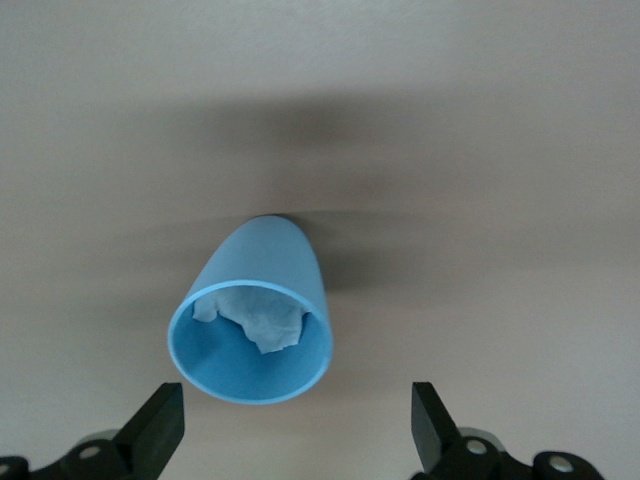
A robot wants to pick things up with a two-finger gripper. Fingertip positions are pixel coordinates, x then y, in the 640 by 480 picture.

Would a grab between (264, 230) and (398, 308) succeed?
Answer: No

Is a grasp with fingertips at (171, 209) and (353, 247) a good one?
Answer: No

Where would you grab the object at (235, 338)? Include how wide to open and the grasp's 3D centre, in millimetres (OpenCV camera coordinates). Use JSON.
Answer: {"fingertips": [[194, 258], [333, 283]], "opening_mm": 90, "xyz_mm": [-37, 17, 249]}

